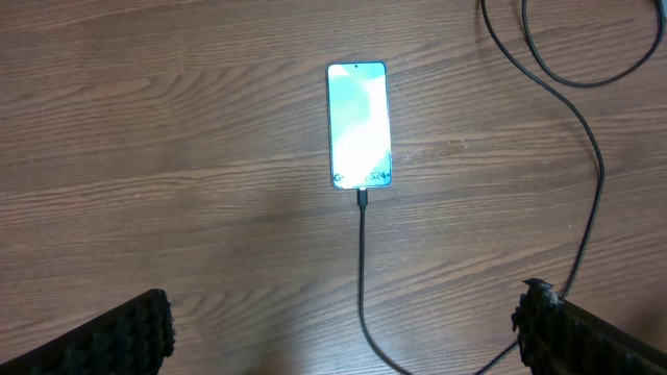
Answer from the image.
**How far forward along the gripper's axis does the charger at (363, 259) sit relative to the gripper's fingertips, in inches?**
Around 11.0 inches forward.

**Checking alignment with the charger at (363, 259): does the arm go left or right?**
I'd say right.

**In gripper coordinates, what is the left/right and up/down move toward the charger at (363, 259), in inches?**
Move 1.5 inches right and 7.9 inches down.

